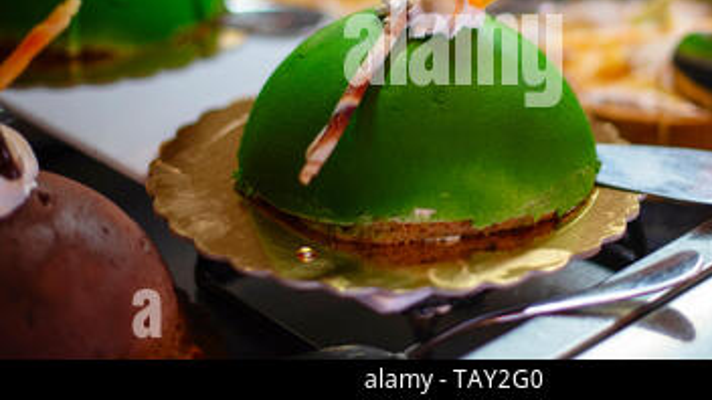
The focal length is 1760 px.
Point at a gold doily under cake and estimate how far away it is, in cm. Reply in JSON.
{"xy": [332, 269], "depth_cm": 82.9}
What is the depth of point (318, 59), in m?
0.888
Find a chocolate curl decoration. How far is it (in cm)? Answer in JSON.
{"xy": [381, 53], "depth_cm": 85.6}
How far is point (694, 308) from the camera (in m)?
0.847
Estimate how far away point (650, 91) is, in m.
1.139
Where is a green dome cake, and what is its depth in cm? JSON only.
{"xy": [417, 138], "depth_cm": 85.4}
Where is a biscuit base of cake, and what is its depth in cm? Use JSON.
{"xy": [423, 235], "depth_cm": 85.4}
